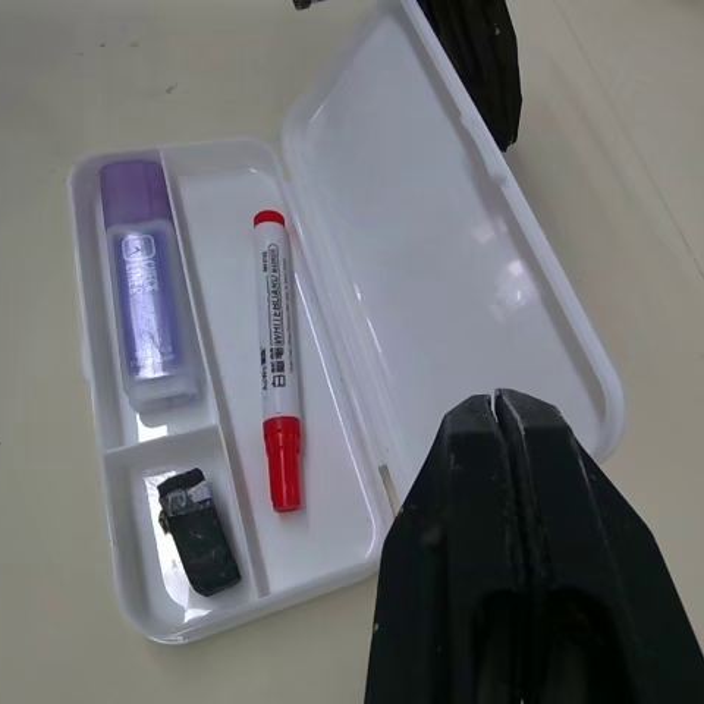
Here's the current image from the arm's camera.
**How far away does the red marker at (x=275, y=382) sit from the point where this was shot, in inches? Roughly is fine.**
9 inches

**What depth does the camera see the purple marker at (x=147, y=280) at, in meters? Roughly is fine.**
0.22 meters

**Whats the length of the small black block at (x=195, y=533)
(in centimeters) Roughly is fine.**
4 centimeters

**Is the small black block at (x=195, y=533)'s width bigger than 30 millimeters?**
No

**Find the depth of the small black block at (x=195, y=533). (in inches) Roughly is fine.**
7 inches

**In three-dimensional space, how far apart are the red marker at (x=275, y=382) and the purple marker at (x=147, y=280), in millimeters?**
65 millimeters

